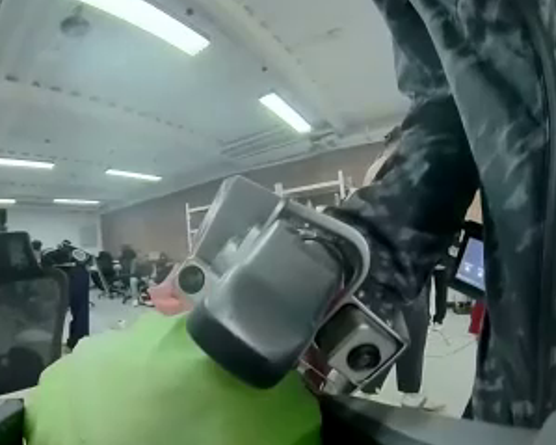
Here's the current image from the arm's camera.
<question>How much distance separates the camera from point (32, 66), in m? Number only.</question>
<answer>1.71</answer>
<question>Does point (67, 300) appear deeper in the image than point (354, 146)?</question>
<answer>No</answer>
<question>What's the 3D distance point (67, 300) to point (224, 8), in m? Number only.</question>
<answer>2.07</answer>
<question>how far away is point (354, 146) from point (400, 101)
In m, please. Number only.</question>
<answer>0.93</answer>
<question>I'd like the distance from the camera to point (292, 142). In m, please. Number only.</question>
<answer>4.56</answer>
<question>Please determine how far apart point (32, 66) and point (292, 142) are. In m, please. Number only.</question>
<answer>3.66</answer>
